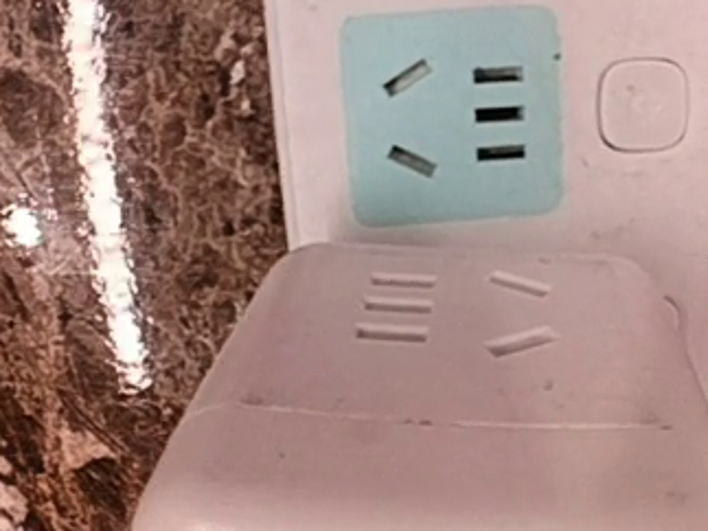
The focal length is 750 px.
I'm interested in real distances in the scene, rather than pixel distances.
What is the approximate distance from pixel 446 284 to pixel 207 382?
3.5 centimetres

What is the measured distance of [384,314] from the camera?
0.300 ft

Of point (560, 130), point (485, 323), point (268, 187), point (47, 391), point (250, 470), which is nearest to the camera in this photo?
point (250, 470)

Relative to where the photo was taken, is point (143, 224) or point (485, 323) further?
point (143, 224)

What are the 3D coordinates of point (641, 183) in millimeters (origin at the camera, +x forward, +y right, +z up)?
(117, 47, 13)

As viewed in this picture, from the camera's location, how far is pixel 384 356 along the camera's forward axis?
0.083 metres

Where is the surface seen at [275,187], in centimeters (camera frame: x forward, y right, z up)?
(15.2, -1.6, 1.6)

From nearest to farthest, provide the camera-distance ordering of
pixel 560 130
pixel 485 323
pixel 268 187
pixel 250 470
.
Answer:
pixel 250 470
pixel 485 323
pixel 560 130
pixel 268 187

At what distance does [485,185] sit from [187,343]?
81 millimetres

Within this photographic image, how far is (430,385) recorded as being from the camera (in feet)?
0.256

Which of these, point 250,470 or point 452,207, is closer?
point 250,470

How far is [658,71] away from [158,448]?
141 millimetres

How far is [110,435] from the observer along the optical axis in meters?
0.178

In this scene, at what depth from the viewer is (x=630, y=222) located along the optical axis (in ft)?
0.392

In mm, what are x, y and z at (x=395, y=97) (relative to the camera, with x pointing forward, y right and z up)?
(115, 6, 26)

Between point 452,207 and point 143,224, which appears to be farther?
point 143,224

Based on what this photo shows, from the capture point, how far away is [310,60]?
11.4cm

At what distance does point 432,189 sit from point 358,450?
0.061 m

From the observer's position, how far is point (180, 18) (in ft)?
0.460

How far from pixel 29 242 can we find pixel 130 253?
25mm

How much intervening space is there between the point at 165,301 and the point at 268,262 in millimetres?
26

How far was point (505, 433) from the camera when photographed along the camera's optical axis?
7.0cm

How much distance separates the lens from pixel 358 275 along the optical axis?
0.332 ft
